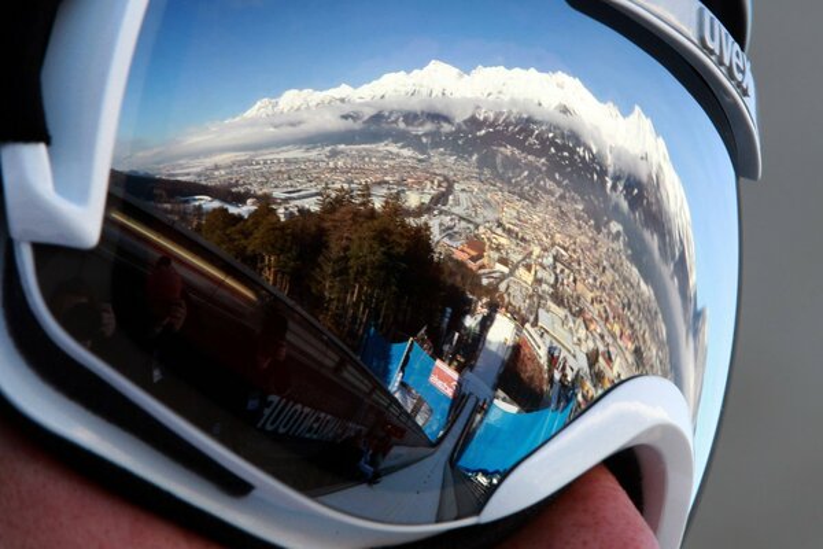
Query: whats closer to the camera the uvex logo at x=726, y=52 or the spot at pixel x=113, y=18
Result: The spot at pixel x=113, y=18, it seems.
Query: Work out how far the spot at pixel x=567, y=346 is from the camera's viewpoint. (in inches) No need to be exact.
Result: Maybe 11in.
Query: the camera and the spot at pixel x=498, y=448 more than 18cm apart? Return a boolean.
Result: True
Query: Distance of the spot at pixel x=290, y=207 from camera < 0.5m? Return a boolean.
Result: True
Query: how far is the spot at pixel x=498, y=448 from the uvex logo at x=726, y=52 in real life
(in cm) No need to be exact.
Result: Close to 9cm.
